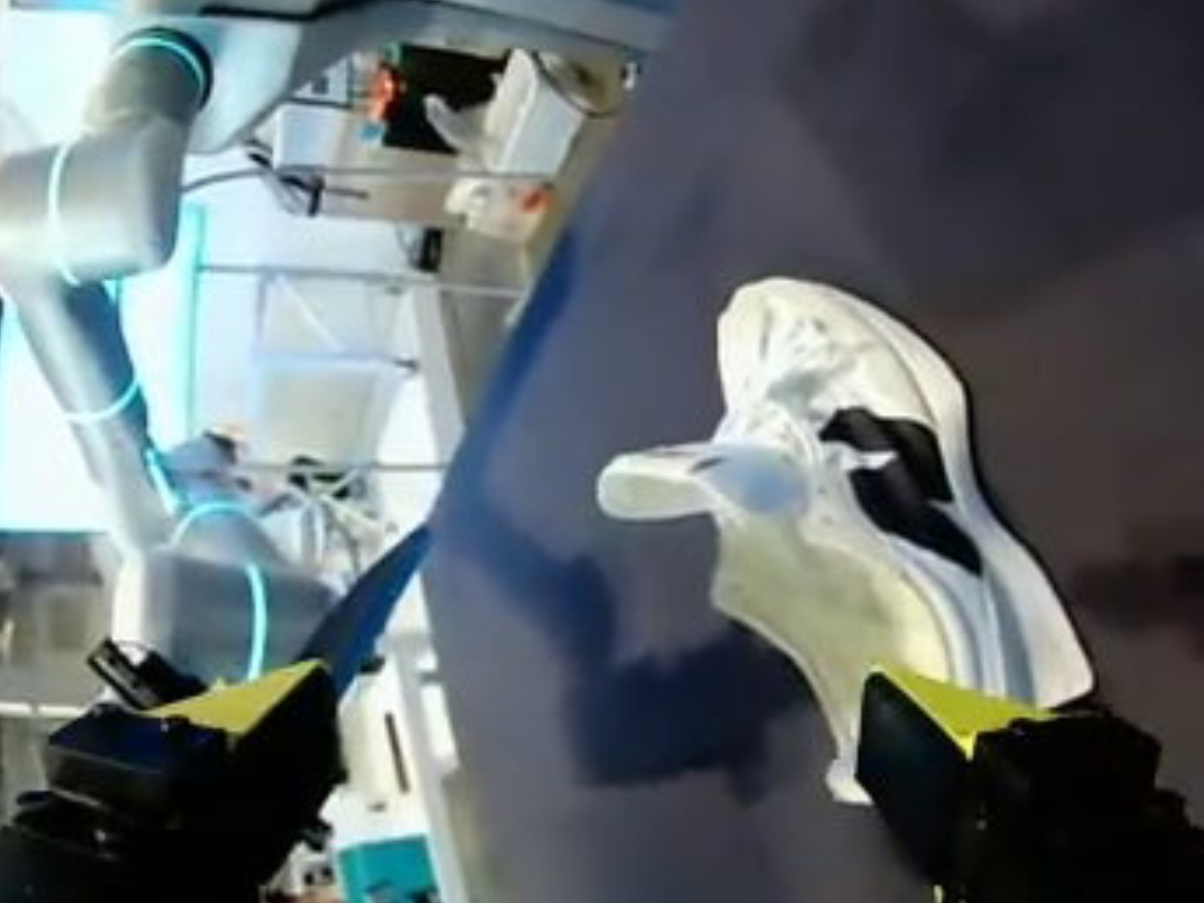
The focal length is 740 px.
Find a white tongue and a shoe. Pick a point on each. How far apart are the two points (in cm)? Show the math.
White tongue: pixel (666, 484), depth ≈ 28.1 cm
Shoe: pixel (869, 554), depth ≈ 26.5 cm
Difference in the image plane ≈ 8.2 cm
Depth difference = 28.1 - 26.5 = 1.6 cm
Total distance = √(difference in the image plane² + depth difference²) = √(8.2² + 1.6²) = 8.4 cm
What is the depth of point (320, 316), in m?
3.575
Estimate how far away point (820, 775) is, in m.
0.397
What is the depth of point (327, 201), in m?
3.093
